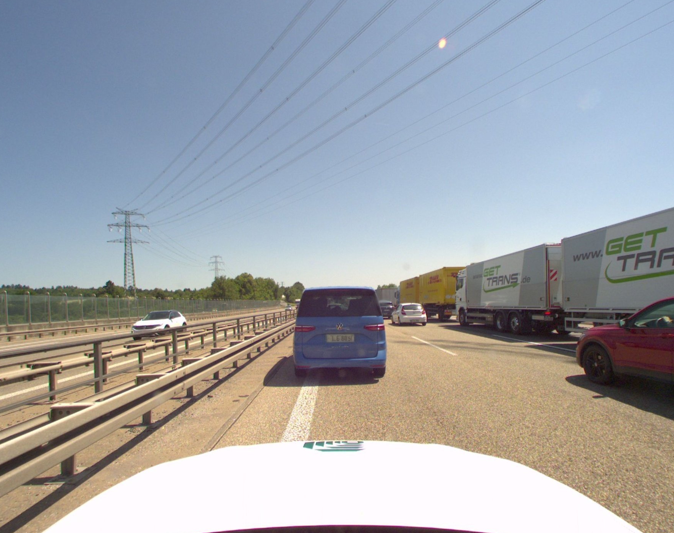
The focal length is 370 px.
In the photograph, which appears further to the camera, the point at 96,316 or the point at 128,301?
the point at 128,301

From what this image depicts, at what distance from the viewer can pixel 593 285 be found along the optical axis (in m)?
11.6

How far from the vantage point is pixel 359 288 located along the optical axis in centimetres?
713

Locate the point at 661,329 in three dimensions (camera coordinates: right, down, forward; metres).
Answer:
(4.73, 0.92, 5.47)

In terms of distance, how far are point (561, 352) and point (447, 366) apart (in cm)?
431

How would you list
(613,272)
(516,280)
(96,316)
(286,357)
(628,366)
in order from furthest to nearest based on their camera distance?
(96,316) > (516,280) > (613,272) > (286,357) > (628,366)

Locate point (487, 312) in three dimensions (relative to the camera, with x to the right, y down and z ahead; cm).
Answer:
(853, 262, 2110)

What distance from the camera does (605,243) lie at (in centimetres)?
1117

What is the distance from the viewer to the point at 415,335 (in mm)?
16688

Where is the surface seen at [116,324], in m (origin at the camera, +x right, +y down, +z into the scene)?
(-22.66, 5.89, 37.07)

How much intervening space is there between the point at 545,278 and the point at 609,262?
3.29m

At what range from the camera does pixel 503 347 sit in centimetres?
1208

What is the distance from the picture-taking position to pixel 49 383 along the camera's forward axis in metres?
7.84

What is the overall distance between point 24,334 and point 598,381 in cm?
3365

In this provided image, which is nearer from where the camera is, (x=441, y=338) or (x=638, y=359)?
(x=638, y=359)

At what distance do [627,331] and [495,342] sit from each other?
25.8ft

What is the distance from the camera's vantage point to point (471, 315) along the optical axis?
21.6 meters

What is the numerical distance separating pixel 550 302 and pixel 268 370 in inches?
440

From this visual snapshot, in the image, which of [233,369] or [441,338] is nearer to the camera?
[233,369]

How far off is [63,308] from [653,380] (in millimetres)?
39150

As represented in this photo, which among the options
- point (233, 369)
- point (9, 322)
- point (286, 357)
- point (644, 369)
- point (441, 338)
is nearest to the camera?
point (644, 369)

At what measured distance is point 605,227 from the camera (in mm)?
11051

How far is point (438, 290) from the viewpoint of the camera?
28.7 metres
